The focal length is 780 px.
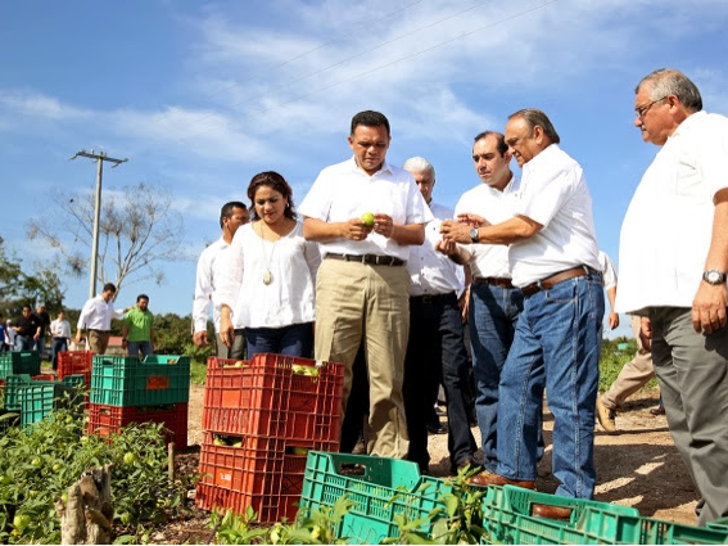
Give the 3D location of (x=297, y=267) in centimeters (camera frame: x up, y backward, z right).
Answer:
(4, -536, -46)

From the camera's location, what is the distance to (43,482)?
434cm

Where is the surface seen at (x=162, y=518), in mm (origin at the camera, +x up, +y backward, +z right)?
(-1328, -4222, -1092)

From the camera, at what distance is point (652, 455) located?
6.00 meters

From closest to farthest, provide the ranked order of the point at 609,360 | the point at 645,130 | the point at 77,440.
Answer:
the point at 645,130 < the point at 77,440 < the point at 609,360

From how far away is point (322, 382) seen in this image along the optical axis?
14.2 feet

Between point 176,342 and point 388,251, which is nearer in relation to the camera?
point 388,251

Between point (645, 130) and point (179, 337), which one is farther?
point (179, 337)

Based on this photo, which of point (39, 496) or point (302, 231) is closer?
point (39, 496)

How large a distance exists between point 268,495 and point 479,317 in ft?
6.11

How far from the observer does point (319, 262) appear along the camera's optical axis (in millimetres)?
5546

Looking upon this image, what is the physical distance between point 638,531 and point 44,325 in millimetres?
23180

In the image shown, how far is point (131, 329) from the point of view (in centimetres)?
1505

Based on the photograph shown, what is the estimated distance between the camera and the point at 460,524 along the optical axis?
111 inches

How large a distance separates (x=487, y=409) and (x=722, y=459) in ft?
6.95

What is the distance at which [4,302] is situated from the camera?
42.9 metres

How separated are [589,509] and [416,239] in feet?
9.36

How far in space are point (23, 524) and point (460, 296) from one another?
3.74m

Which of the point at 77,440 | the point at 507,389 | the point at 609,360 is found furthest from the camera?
the point at 609,360

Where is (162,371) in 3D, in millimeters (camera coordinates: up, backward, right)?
(-826, -6517, -1685)

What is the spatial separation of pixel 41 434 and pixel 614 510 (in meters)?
3.87

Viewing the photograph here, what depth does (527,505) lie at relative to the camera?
2808 mm

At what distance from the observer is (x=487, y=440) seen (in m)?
5.12
